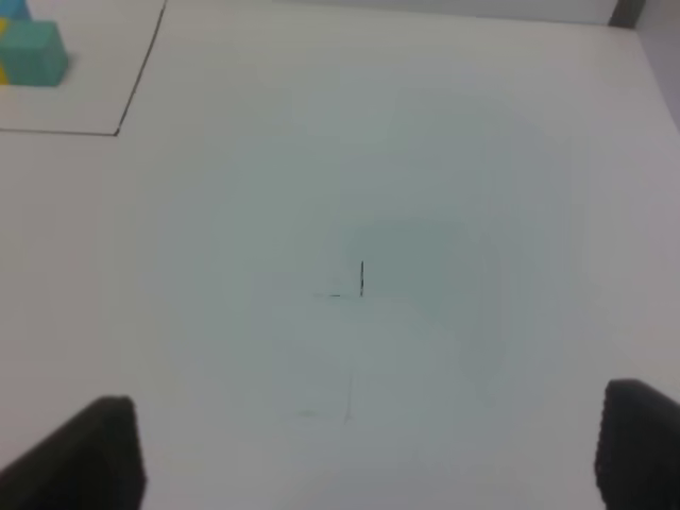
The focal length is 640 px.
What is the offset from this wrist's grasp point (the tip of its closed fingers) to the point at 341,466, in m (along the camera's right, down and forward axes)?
(-0.002, 0.089, 0.251)

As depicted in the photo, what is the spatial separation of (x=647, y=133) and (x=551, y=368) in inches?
10.99

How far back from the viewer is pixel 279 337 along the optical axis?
42.2cm

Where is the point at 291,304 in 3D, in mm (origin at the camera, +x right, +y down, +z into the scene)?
(-32, 31, 439)

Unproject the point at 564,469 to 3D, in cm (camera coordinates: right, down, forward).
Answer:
(13.3, 12.3, 37.7)

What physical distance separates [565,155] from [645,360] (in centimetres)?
20.2

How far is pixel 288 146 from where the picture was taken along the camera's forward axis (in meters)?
0.541

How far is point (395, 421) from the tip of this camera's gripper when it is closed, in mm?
281

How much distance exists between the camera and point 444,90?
0.602m

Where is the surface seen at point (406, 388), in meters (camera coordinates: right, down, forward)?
(0.043, 0.082, 0.405)

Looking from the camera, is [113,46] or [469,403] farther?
[113,46]

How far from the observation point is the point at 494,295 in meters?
0.454

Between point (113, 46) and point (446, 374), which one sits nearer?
point (446, 374)

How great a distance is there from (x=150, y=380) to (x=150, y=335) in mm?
33

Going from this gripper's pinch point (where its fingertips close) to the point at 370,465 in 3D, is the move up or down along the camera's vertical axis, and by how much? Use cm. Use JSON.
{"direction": "down", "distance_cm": 8.9}

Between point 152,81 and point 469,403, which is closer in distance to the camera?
point 469,403

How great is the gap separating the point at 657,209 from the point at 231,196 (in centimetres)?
33.9

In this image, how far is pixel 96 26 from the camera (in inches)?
24.82

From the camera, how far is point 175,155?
526 mm

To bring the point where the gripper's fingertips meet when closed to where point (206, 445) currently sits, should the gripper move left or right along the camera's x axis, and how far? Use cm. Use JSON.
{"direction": "left", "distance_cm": 8.1}

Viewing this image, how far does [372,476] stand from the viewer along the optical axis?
1.207 feet

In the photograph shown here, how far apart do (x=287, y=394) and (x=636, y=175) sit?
0.353 metres

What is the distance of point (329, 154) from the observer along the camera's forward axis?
1.764 ft

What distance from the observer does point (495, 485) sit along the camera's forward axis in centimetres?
36.9

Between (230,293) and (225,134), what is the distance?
16.8 cm
